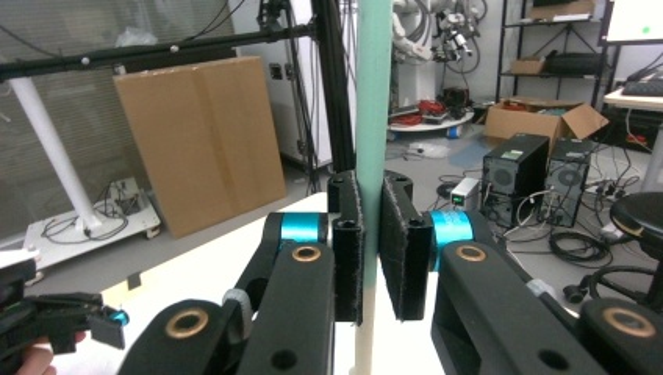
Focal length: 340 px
Looking at the spot at pixel <158, 72> and the spot at pixel <526, 21>, the one further back is the spot at pixel <526, 21>.
Looking at the spot at pixel <103, 35> and the spot at pixel <505, 271>, the one further back is the spot at pixel <103, 35>.
Looking at the spot at pixel <510, 205> and the spot at pixel <504, 80>, the one further back is the spot at pixel <504, 80>.
